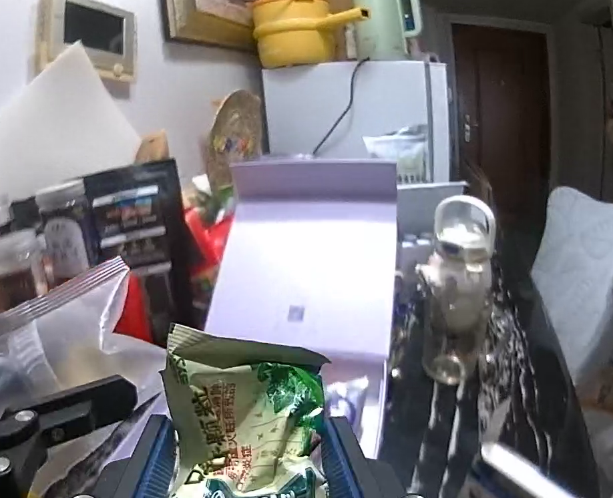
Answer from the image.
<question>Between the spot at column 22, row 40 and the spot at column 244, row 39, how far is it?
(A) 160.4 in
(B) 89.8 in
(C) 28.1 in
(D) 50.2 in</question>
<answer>C</answer>
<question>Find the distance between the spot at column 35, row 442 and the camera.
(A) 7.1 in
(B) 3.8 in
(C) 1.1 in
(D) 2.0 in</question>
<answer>B</answer>
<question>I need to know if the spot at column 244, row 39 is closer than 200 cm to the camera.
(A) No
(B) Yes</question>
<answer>B</answer>
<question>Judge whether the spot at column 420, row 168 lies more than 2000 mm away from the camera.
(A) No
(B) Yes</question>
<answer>A</answer>
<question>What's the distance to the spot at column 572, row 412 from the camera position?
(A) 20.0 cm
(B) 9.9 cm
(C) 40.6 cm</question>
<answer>C</answer>
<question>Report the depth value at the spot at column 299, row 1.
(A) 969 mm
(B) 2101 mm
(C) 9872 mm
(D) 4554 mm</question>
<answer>A</answer>
